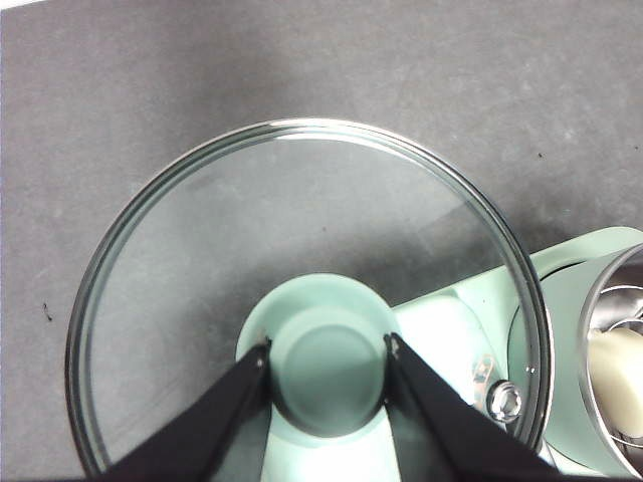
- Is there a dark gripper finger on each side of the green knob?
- Yes, one on each side.
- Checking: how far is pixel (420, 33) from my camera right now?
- About 46.1 centimetres
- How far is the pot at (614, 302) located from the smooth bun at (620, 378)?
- About 5.4 centimetres
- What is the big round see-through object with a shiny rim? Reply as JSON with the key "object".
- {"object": "glass lid"}
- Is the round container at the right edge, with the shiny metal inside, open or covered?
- Open.
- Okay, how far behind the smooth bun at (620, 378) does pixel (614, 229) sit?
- About 9.9 centimetres
